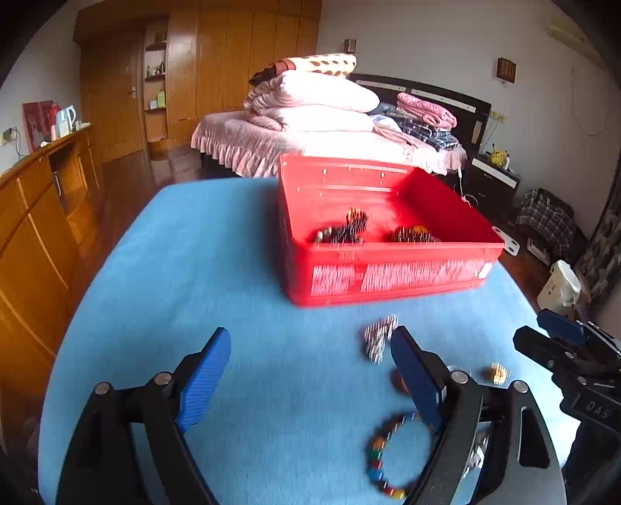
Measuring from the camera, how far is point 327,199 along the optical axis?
1.232 feet

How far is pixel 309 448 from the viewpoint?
12.2 centimetres

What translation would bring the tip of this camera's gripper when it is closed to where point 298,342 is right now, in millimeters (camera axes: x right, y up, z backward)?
(-10, -28, -55)

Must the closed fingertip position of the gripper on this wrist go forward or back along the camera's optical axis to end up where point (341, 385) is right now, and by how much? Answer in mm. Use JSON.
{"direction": "forward", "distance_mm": 29}

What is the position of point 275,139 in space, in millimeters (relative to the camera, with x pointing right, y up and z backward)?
(-158, 560, -959)

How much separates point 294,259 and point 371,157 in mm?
1076

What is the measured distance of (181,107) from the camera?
7.427ft

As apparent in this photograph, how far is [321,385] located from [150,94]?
3.661 metres

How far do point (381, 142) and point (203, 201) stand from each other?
110.2cm

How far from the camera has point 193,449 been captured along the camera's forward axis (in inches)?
4.30

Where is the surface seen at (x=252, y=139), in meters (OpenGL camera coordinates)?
(-0.304, 0.649, -1.093)

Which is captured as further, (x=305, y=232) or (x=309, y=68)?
(x=309, y=68)

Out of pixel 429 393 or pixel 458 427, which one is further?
pixel 429 393

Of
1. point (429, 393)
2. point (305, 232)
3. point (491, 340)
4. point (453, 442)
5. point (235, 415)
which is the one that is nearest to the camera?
point (453, 442)

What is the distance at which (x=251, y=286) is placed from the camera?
0.743 ft

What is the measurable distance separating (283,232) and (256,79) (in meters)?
1.268

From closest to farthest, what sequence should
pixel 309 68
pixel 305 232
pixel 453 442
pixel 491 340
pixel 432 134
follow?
pixel 453 442 < pixel 491 340 < pixel 305 232 < pixel 309 68 < pixel 432 134

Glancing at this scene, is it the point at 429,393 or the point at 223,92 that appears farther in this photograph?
the point at 223,92

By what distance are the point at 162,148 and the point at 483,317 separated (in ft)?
11.558

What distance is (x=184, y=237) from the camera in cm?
27.6

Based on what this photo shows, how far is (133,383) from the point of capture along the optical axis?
0.133 m

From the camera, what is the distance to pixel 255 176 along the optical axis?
1.073 meters

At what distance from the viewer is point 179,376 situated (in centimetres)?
7.0

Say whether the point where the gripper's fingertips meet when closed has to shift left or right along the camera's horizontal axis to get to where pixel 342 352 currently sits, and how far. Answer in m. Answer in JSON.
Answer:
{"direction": "right", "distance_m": 0.025}

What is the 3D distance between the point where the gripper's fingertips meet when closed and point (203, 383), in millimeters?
68

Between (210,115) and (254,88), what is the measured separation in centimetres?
91.4

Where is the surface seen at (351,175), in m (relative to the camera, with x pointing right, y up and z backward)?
(0.067, 0.145, -0.368)
